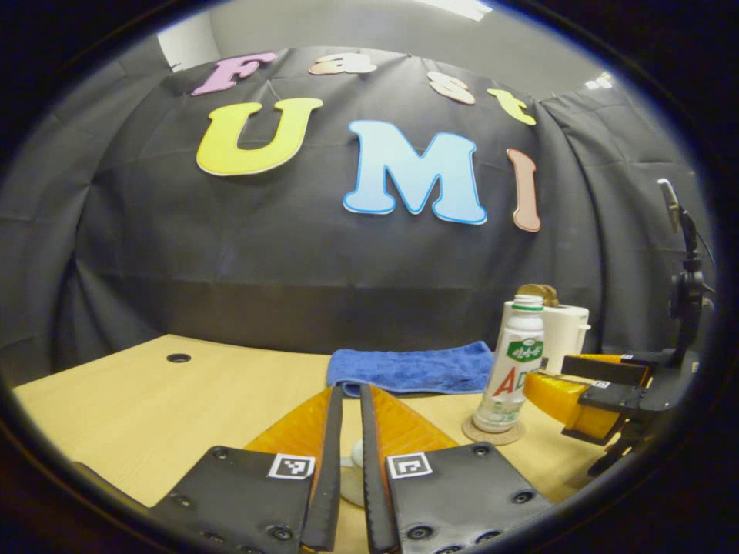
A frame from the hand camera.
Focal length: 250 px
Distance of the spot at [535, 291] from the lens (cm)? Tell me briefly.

51.0cm.

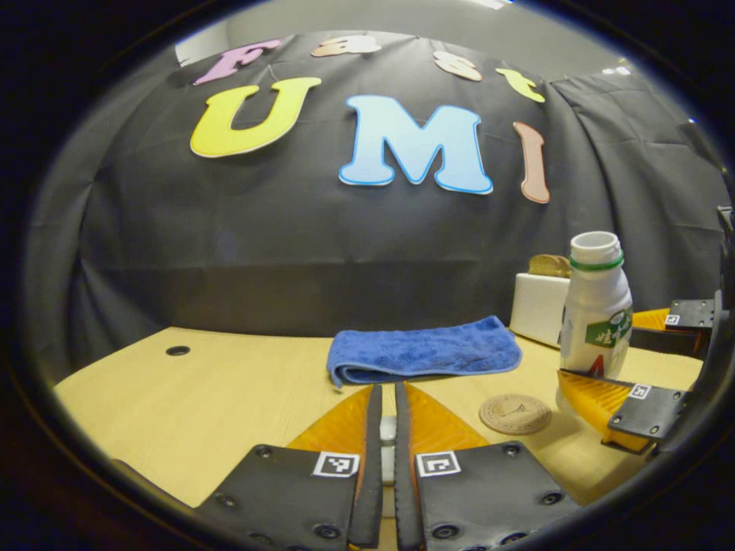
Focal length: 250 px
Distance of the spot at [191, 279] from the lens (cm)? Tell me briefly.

52.7cm.

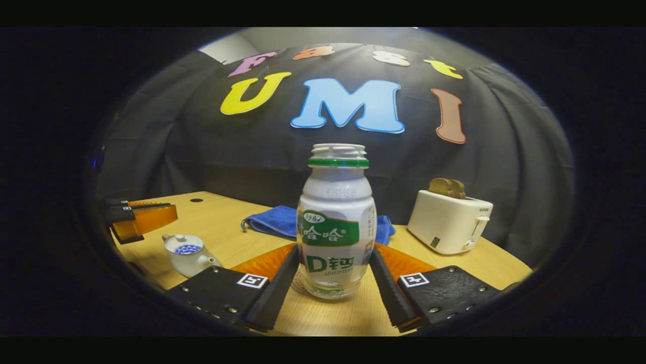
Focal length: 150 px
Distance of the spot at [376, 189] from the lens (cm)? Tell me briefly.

46.7cm.

